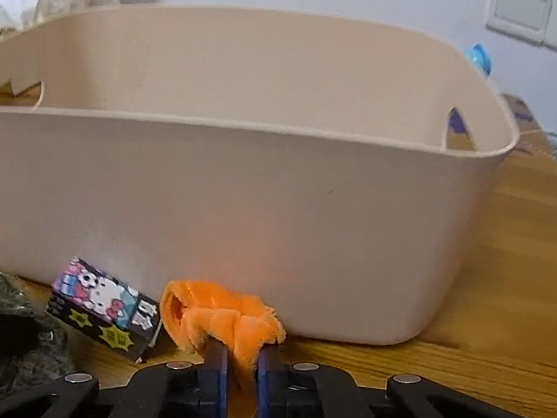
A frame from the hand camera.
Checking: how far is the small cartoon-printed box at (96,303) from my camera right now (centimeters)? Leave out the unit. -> 19.7
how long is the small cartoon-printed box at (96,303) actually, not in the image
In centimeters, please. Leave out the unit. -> 5.3
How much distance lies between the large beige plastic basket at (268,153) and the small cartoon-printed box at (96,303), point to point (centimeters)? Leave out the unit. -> 10.4
